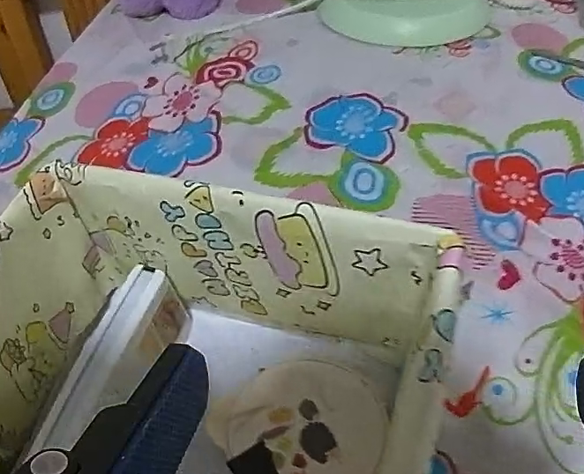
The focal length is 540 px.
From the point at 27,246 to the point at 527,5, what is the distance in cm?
51.9

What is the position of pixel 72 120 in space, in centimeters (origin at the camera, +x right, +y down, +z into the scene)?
(-19.5, -9.8, 44.1)

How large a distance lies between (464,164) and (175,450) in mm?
302

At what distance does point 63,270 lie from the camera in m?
0.261

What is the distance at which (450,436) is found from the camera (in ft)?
0.781

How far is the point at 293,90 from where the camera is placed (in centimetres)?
43.2

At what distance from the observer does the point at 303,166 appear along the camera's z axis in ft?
1.197

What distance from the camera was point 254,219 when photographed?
0.219 metres

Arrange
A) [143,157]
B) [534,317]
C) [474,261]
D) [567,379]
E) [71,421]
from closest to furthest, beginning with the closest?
[71,421]
[567,379]
[534,317]
[474,261]
[143,157]

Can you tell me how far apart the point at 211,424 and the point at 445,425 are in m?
0.110

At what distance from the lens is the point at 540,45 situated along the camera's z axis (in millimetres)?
448

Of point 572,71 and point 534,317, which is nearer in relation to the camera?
point 534,317

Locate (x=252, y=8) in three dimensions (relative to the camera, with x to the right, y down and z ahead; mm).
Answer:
(-48, -239, 539)

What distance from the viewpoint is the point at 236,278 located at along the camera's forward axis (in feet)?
0.817

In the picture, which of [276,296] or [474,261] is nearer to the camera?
[276,296]

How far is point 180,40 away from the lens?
0.508m

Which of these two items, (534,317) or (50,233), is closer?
(50,233)

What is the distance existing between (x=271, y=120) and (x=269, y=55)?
0.102 m

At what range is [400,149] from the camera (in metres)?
0.369

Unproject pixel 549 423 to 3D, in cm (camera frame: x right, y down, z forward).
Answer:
(12.1, 9.3, 23.2)

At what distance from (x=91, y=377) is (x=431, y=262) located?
0.152m

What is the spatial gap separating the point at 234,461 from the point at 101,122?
314 mm

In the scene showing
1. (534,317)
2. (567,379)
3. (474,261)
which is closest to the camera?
(567,379)
